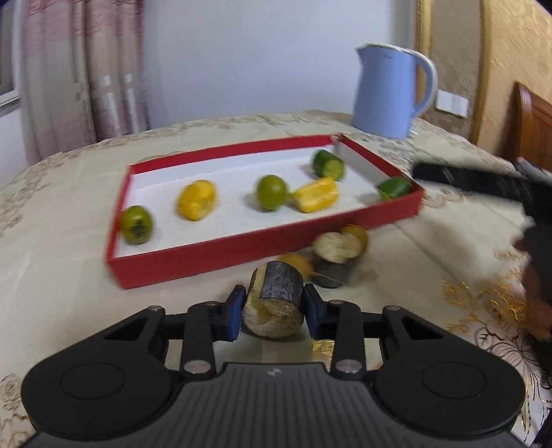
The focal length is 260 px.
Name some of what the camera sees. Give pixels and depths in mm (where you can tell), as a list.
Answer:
- blue kettle (390, 93): 498 mm
- red tray (214, 252): 187 mm
- wooden chair (533, 128)

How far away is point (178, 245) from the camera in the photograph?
22.3 centimetres

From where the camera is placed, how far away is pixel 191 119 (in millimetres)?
1171

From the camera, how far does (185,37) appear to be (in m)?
0.923

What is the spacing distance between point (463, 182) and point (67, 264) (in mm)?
339

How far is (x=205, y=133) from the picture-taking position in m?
0.494

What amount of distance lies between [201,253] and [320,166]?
0.201 meters

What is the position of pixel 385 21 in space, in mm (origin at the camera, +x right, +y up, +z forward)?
(492, 923, 776)

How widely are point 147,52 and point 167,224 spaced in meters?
1.255

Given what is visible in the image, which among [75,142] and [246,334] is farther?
[75,142]

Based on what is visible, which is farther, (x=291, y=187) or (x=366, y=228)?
(x=291, y=187)

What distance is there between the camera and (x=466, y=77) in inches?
29.59

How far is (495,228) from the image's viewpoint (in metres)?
0.256

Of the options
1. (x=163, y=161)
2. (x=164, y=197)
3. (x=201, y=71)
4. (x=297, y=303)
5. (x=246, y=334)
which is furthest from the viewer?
(x=201, y=71)

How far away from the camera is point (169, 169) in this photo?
0.316 m

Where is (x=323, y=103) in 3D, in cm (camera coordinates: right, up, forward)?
(23.3, 60.3, 111.1)

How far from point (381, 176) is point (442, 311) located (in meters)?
0.204

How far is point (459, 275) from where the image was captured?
0.193 meters
